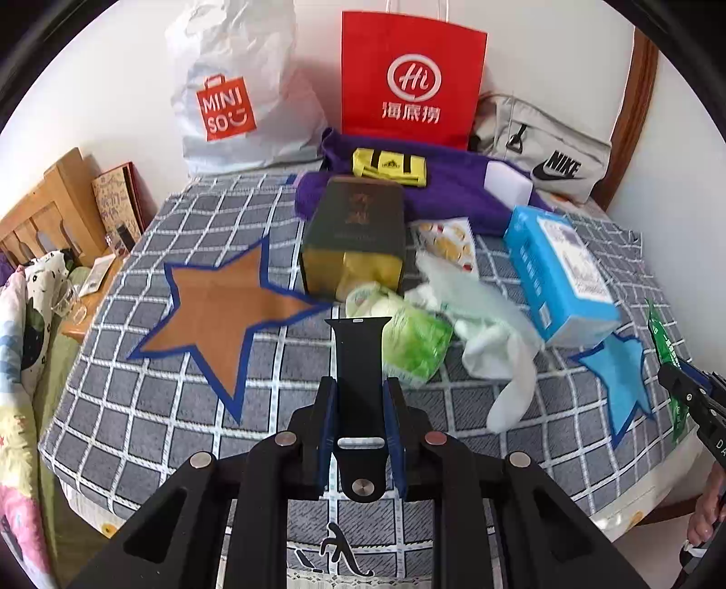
Which sits closer to the camera, the spot at pixel (274,277) or the black watch strap located at (358,357), in this frame?
A) the spot at pixel (274,277) B) the black watch strap located at (358,357)
B
The spot at pixel (547,285) and the checked cloth located at (135,407): which one is nearer to the camera?
A) the checked cloth located at (135,407) B) the spot at pixel (547,285)
A
How far is the spot at pixel (362,545) from where the picture was taken?
A) 89 millimetres B) 134 millimetres C) 59 millimetres
B
